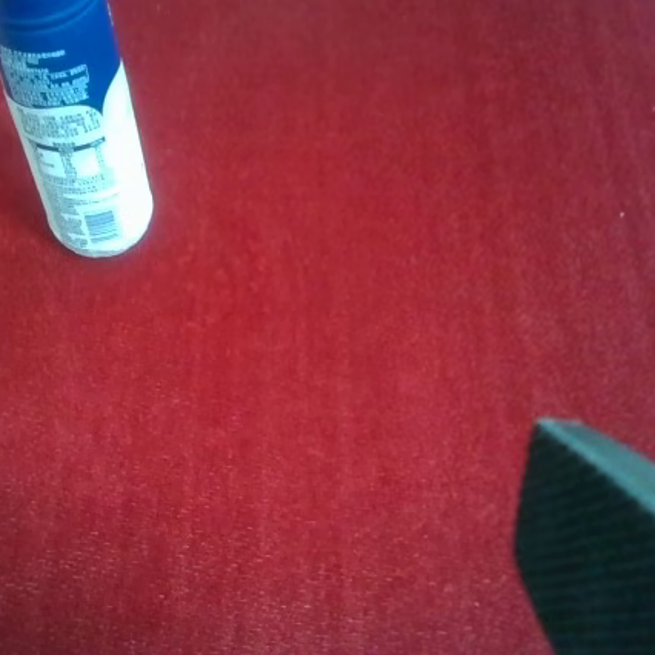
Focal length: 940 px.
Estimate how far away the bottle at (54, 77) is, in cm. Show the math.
Real span ~ 4.8 cm
Opposite edges: (6, 95), (119, 54)
Span in pixels = sqrt((119 - 6)**2 + (95 - 54)**2) = 120 px
Distance = focal length * real span / span in pixels = 940 * 4.8 / 120 = 37.6 cm
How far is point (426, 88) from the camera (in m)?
0.50
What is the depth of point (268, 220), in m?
0.46
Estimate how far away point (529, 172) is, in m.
0.46
